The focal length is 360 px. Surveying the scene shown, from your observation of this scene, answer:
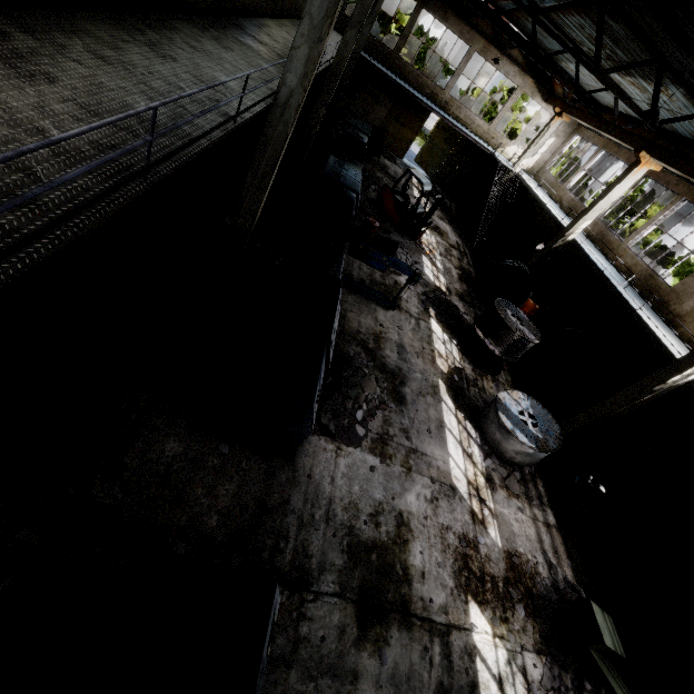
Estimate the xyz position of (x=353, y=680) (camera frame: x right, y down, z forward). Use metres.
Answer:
(0.09, 4.80, 5.08)

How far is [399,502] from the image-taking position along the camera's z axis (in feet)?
24.4

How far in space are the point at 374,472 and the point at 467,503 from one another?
2599 millimetres

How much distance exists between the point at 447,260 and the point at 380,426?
12462 mm

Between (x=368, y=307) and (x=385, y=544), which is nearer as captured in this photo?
(x=385, y=544)

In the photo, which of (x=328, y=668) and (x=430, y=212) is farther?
(x=430, y=212)

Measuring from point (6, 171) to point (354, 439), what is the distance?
22.3ft

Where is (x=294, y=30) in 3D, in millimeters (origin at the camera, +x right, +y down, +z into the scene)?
(-2037, -12232, 13888)

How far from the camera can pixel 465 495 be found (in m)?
8.50

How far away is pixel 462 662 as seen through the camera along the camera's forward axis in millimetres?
6003

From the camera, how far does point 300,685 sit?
4751 mm

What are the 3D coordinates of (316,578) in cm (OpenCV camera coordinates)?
(-49, 374, 569)

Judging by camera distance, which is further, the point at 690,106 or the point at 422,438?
the point at 690,106

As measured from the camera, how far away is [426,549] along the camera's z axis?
23.1ft

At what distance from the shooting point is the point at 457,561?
723cm

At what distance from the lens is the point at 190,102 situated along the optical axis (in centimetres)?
489

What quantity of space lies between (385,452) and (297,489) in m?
2.42

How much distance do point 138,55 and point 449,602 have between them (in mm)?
10206

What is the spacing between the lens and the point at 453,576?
22.8ft

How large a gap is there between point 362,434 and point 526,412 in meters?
5.42

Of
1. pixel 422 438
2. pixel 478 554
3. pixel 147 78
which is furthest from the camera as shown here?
pixel 422 438

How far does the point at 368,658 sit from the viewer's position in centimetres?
534

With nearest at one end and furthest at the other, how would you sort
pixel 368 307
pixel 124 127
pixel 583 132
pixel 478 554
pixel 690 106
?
pixel 124 127
pixel 478 554
pixel 368 307
pixel 690 106
pixel 583 132
